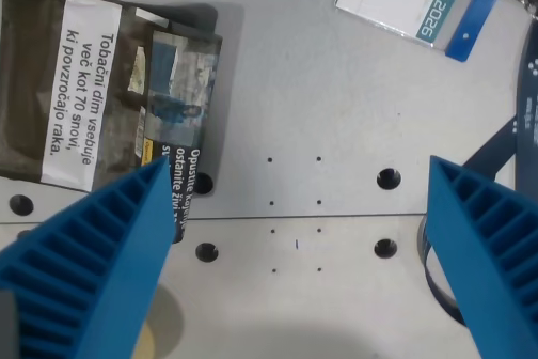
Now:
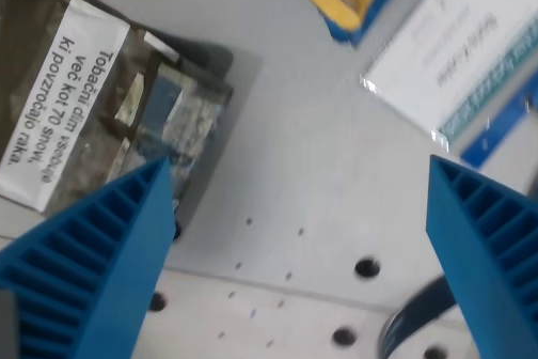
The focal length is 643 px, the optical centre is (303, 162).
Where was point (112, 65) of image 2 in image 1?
[115, 45]
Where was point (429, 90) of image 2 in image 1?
out of view
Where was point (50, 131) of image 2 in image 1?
[79, 118]
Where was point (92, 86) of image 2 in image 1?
[103, 68]
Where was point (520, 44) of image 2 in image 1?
out of view
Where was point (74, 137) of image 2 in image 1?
[99, 118]
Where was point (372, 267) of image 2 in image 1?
[393, 179]
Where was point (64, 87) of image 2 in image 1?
[80, 74]
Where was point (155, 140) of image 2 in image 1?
[164, 99]
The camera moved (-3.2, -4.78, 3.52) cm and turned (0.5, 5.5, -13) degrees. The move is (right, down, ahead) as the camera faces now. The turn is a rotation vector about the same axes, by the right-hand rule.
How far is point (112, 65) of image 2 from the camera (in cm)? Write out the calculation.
Match in image 1: (115, 45)
Lens distortion: small
Without the rotation = (115, 45) rotated by (-0.5, -5.5, 13) degrees = (79, 0)
Shift in y = 0 - 65 = -65 px
Pixels from centre = 0 - 162 = -162 px
Depth = (focal length × move down - pixels from centre × move ahead) / shift = (643 × (-4.78) - (-162) × 3.52) / (-65) = (-3073.54 - (-570.24)) / (-65) = -2503.3 / (-65) = 38.5 cm
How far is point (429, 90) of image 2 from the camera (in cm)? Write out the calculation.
Match in image 1: out of view, so can't triangulate
Estimated depth ≈ 39.7 cm
